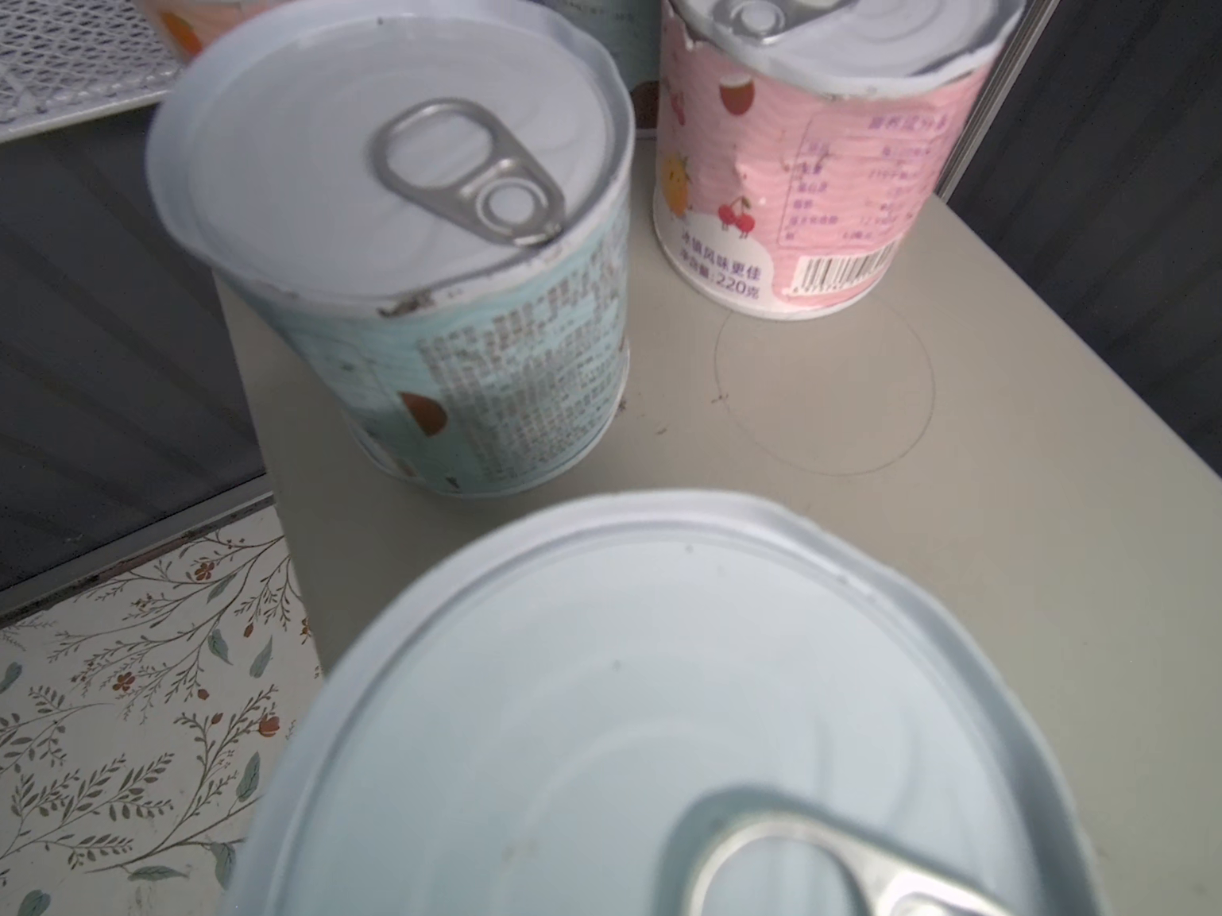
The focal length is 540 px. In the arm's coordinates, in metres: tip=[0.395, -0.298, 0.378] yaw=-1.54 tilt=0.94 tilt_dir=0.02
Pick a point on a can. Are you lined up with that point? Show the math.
Can: pixel (391, 150)
Where the gripper would land if lowered straight down: (647, 784)
Gap right in the picture ~ -0.041 m
Gap up in the picture ~ 0.085 m
Picture right, in the arm's axes = (cos(yaw), sin(yaw)) = (cos(-1.54), sin(-1.54)) = (0.031, -1.000)
Picture up, in the arm's axes = (-sin(yaw), cos(yaw)) = (1.000, 0.031)
Move = gap right * picture right + gap up * picture up = -0.041 * (0.031, -1.000) + 0.085 * (1.000, 0.031) = (0.084, 0.044) m
Target = tip + move = (0.395, -0.298) + (0.084, 0.044) = (0.479, -0.254) m
Distance to move = sqrt(0.084**2 + 0.044**2) = 0.095 m
Lined up (within 0.02 m)? 0.095 >= 0.02, so no
